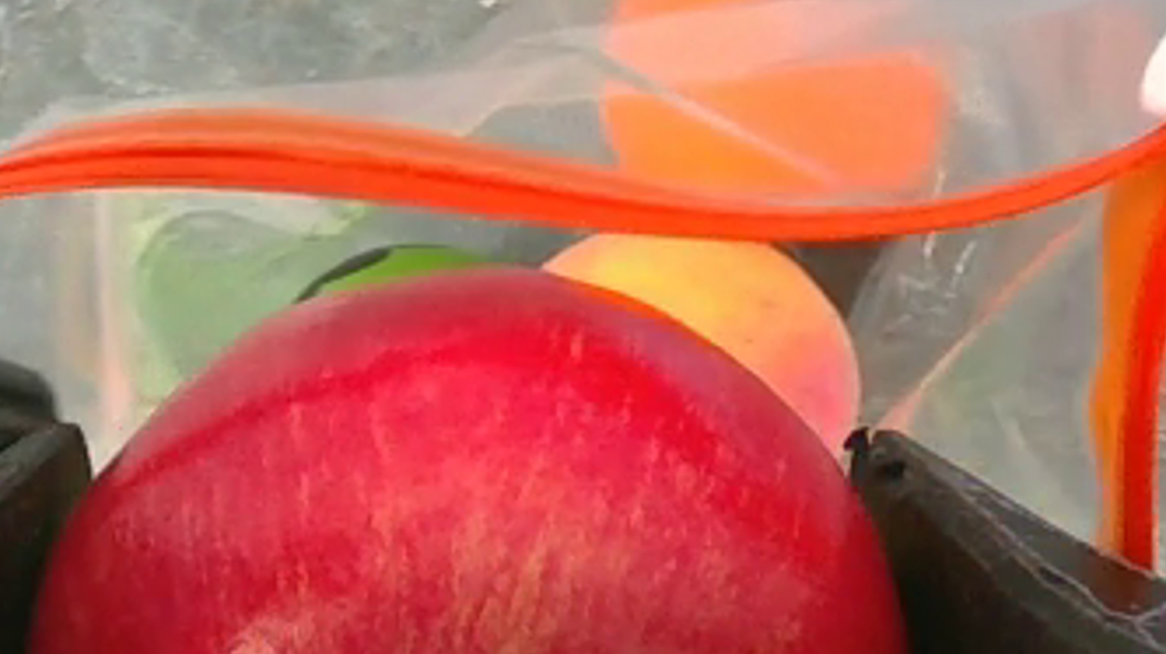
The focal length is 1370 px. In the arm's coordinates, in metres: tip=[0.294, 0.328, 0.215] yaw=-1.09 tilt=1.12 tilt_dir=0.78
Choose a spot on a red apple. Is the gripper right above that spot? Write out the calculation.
Red apple: at (474, 620)
Going straight down, the gripper lands at: (469, 448)
Gap right in the picture ≈ 0.028 m
Gap up in the picture ≈ -0.013 m
Picture right, in the arm's axes = (cos(yaw), sin(yaw)) = (cos(-1.09), sin(-1.09)) = (0.462, -0.887)
Picture up, in the arm's axes = (-sin(yaw), cos(yaw)) = (0.887, 0.462)
Move = gap right * picture right + gap up * picture up = 0.028 * (0.462, -0.887) + (-0.013) * (0.887, 0.462) = (0.001, -0.031) m
Goal = tip + move = (0.294, 0.328) + (0.001, -0.031) = (0.295, 0.297) m
Length of the move = sqrt(0.001^2 + (-0.031)^2) = 0.031 m
Lined up (within 0.02 m)? 0.031 >= 0.02, so no
